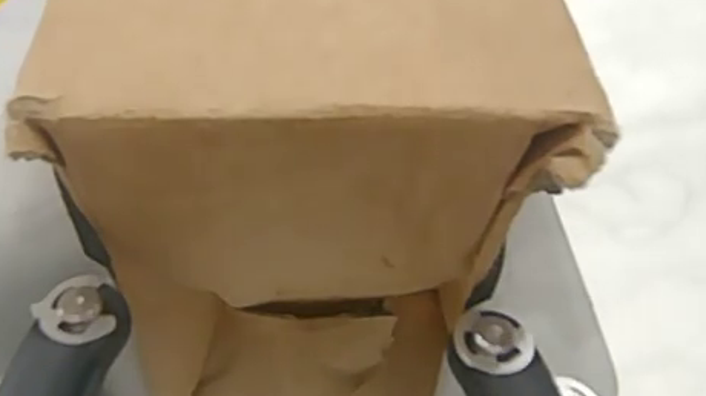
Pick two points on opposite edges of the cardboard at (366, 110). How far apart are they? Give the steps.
Physical size ~ 6.4 cm
Edge pixels: (102, 237), (568, 14)
Size in the image = sqrt((568 - 102)**2 + (237 - 14)**2) = 517 px
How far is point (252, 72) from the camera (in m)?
0.08
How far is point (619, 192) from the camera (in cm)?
44.6
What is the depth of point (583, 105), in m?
0.08
